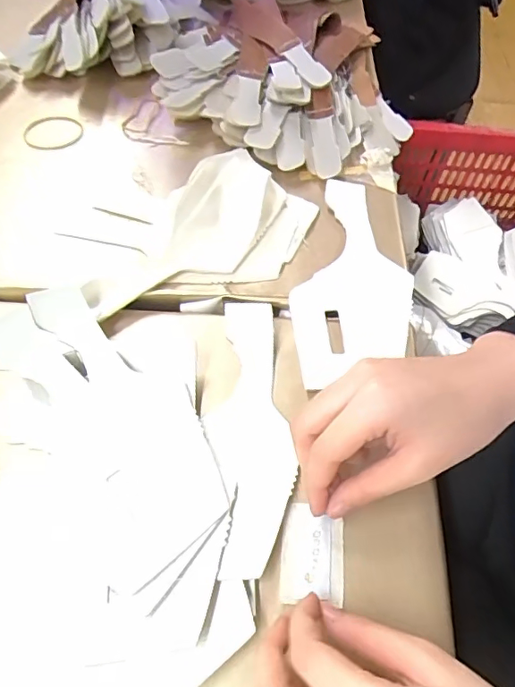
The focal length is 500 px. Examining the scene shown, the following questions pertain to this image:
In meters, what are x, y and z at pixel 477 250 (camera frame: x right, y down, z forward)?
(0.349, -0.149, 0.798)

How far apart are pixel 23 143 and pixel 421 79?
694mm

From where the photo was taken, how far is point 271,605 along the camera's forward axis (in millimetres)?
281

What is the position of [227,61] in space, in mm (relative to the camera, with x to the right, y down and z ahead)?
(-27, -256, 456)

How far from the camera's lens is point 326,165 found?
0.428 metres

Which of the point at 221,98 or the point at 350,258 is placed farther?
the point at 221,98

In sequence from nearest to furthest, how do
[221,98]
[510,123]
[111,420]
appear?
[111,420], [221,98], [510,123]

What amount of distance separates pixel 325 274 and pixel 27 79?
0.350 meters

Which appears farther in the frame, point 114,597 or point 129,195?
point 129,195

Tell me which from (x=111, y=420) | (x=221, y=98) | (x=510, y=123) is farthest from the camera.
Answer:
(x=510, y=123)

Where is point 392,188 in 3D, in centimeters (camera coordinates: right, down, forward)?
(11.9, -13.7, 44.2)

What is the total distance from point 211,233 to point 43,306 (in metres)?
0.134

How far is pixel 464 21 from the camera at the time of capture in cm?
81.6

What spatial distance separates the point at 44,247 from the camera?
1.269ft

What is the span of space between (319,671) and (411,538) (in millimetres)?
109

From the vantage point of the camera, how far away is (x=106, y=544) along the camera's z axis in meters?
0.271

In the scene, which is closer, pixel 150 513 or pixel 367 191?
pixel 150 513

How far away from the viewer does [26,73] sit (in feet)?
1.563

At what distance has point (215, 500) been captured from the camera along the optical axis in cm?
28.7

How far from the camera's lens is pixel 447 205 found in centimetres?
84.4

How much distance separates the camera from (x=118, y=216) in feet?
1.318

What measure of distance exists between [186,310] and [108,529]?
0.163 meters

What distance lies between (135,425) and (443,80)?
0.886 m
